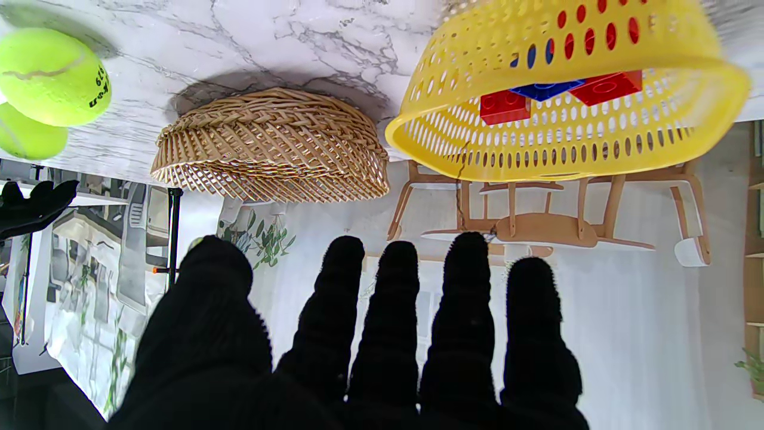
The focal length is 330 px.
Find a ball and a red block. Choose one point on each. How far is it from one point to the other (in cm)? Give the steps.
Ball: at (54, 78), depth ≈ 21.1 cm
Red block: at (505, 106), depth ≈ 23.1 cm
Difference in the image plane ≈ 30.4 cm
Depth difference = 23.1 - 21.1 = 2.0 cm
Distance = sqrt(difference in the image plane^2 + depth difference^2) = sqrt(30.4^2 + 2.0^2) = 30.5 cm
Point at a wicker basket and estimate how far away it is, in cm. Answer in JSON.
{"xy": [279, 145], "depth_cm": 26.9}
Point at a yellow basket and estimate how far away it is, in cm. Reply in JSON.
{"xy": [648, 130], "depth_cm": 21.8}
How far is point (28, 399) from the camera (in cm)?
421.1
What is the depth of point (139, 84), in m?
0.302
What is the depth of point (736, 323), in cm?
52.3
